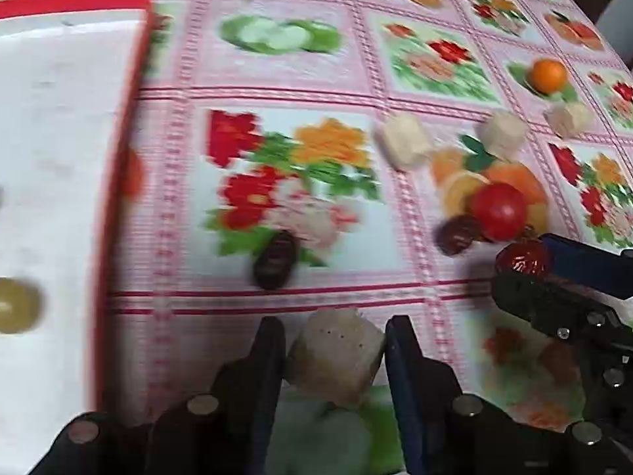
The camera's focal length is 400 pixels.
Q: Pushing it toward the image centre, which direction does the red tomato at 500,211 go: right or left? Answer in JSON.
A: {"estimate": "left"}
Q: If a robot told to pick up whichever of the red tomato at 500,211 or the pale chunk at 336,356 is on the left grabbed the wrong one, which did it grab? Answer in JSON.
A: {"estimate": "the red tomato"}
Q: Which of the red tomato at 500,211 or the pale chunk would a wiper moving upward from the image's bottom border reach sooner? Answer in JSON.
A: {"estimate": "the pale chunk"}
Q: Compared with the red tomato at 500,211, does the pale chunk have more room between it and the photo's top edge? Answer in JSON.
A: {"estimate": "yes"}
